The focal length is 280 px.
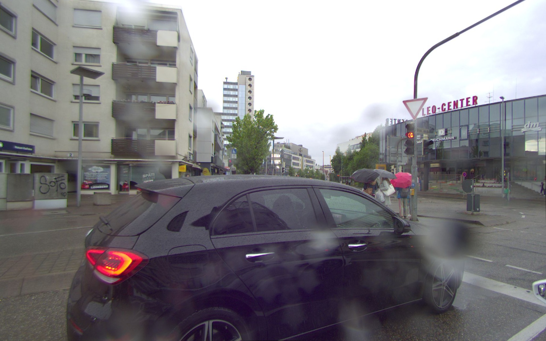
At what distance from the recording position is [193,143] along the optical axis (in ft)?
105

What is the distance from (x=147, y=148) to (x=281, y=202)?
829 inches

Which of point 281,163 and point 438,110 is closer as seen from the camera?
point 438,110

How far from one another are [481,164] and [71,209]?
5476 centimetres

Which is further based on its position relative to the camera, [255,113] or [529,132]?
[529,132]

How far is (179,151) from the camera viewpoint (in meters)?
23.2

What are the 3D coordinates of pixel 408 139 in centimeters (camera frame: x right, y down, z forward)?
(2289, -546, 4807)

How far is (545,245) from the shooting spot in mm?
6280

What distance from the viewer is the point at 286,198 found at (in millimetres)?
3112

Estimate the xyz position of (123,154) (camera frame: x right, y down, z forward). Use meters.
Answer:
(-11.78, -1.36, 21.77)

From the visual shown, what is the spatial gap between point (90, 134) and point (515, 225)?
2568 cm

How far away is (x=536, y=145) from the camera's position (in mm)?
33789

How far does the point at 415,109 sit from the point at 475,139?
36653 mm

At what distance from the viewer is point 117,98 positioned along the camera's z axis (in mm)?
21452

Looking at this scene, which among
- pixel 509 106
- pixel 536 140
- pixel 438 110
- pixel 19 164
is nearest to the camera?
pixel 438 110

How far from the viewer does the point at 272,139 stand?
107ft

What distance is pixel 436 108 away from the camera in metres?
9.63

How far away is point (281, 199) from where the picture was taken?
10.1ft

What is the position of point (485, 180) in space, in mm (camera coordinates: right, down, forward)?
(28990, 1087, 38531)

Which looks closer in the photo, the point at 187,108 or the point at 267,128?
the point at 187,108

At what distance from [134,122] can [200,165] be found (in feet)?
24.7

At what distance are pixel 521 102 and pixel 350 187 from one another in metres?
44.8

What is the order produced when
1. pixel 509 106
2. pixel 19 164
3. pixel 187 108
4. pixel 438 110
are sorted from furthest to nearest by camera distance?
pixel 509 106
pixel 187 108
pixel 19 164
pixel 438 110
